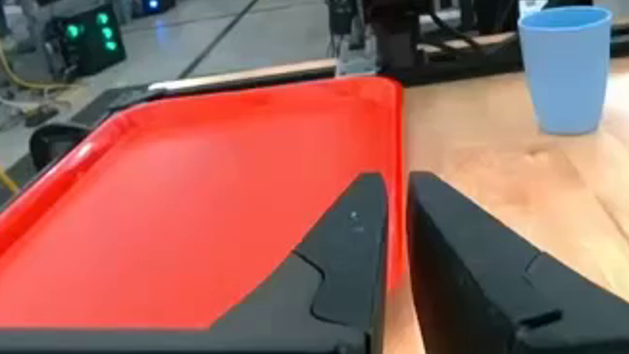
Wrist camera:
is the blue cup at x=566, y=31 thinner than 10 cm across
yes
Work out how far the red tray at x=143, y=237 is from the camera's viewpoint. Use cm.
It's about 50.0 cm away.
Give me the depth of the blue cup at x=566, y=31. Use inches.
Depth: 20.0 in.
